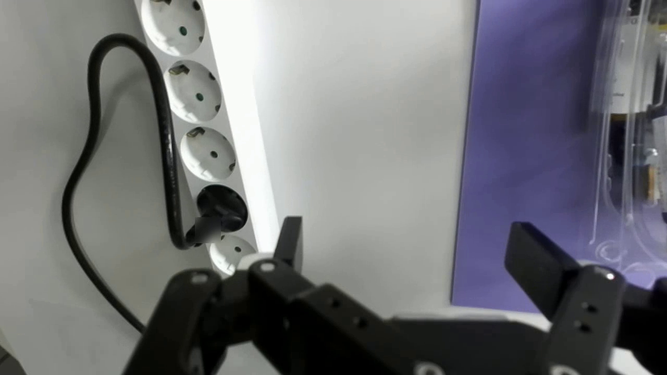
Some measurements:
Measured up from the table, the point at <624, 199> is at 1.6 centimeters.
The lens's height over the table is 25.9 centimeters.
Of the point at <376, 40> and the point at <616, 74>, the point at <616, 74> is higher.
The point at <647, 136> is 3.0 centimeters above the table.
